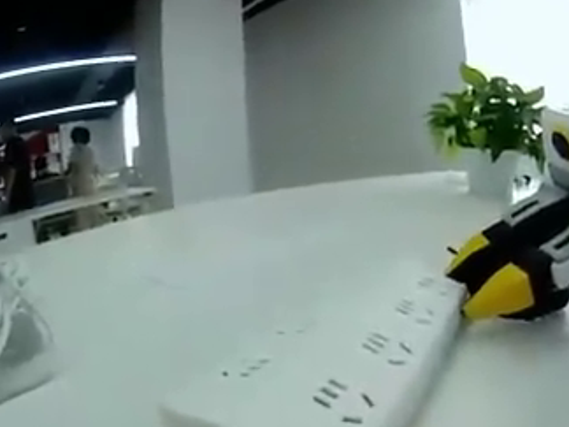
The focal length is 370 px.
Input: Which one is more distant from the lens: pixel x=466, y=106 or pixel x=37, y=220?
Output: pixel x=37, y=220
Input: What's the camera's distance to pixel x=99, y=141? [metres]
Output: about 4.485 m
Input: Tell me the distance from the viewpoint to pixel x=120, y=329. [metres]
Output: about 0.269 m
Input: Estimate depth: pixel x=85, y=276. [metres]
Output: about 0.425 m
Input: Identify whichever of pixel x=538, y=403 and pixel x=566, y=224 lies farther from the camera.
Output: pixel x=566, y=224
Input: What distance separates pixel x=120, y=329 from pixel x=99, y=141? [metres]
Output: about 4.942 m
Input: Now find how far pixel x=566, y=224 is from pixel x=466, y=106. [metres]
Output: about 0.815 m
